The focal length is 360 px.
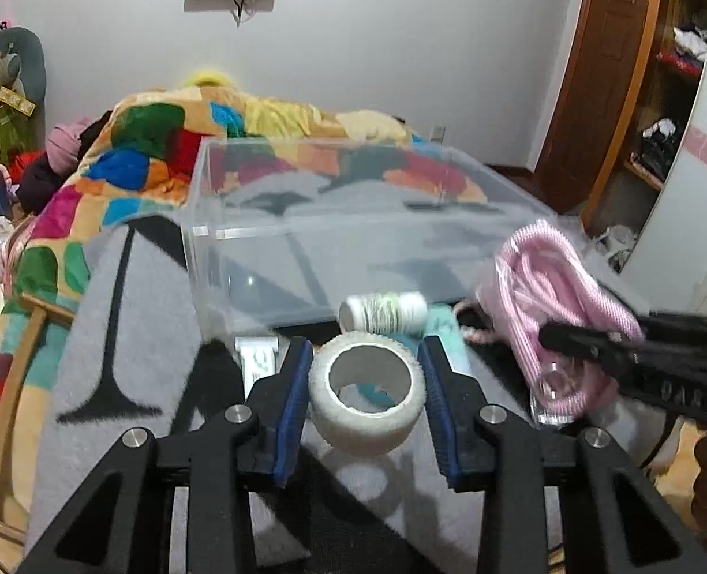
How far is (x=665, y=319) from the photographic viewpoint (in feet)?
0.50

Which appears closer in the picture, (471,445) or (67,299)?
(471,445)

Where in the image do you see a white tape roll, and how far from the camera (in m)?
[363,398], 0.183 m

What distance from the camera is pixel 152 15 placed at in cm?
103.0

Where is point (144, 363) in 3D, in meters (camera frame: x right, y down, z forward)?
(-0.120, 0.046, 0.175)

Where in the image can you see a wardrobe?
(672, 58)

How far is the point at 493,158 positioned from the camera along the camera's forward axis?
2214mm

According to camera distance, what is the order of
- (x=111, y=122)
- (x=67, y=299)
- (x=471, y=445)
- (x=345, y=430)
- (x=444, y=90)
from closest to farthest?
(x=471, y=445) → (x=345, y=430) → (x=67, y=299) → (x=111, y=122) → (x=444, y=90)

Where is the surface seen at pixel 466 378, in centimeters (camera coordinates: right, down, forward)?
(3.0, 2.5, 9.1)

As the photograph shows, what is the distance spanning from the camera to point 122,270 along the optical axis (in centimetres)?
23.3

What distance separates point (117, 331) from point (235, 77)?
1624mm

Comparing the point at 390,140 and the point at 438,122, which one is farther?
the point at 438,122

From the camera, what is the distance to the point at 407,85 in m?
1.69

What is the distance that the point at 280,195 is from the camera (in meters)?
0.32

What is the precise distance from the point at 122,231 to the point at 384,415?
29.6cm

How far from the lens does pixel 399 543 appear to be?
4.74 inches

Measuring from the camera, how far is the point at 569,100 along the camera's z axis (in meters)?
1.80

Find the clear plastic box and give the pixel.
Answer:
(228, 231)

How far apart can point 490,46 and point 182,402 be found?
225.1 centimetres

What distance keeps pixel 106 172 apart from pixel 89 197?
3.43 inches
